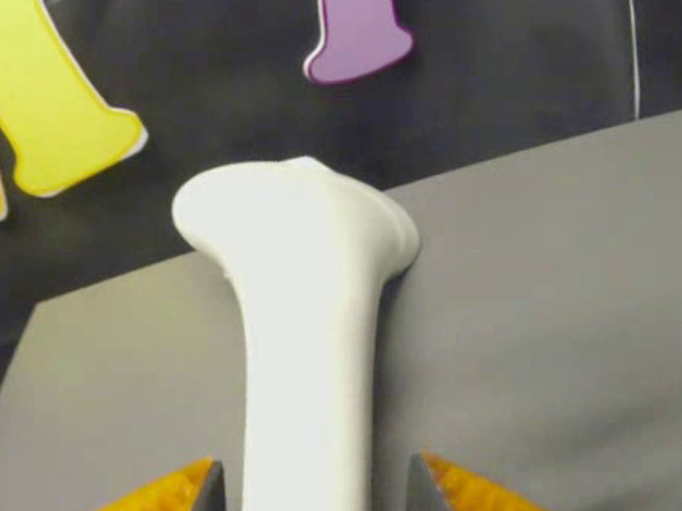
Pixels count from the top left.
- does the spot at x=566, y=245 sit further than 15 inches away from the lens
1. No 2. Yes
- 1. No
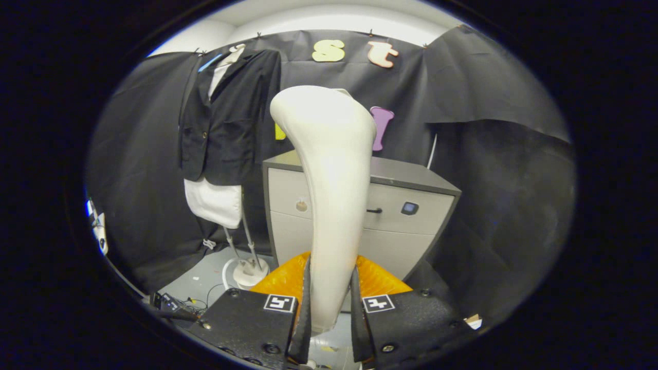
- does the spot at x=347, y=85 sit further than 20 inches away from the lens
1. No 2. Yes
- 2. Yes
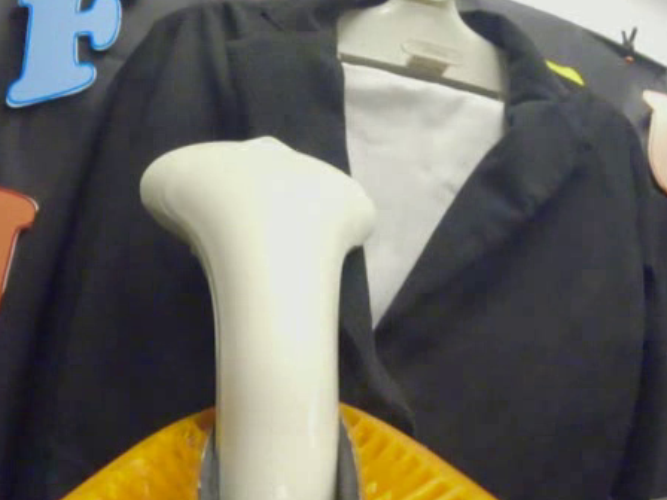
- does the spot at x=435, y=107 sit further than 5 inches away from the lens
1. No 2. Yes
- 2. Yes
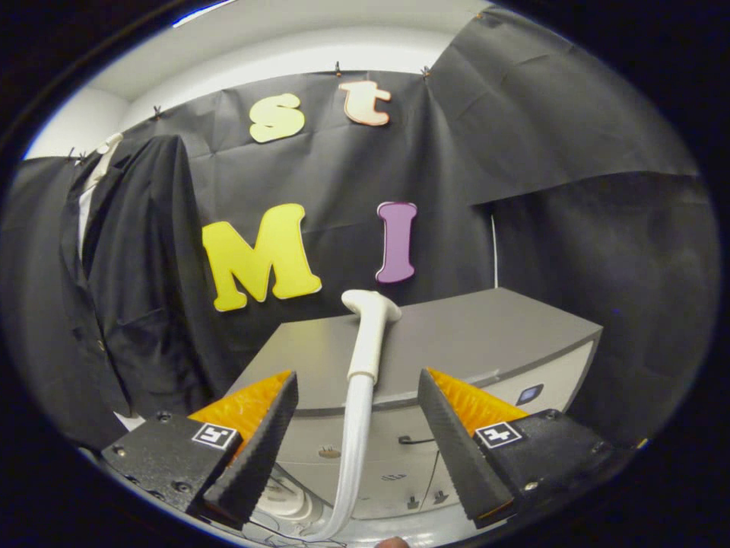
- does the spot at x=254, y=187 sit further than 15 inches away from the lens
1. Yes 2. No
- 1. Yes
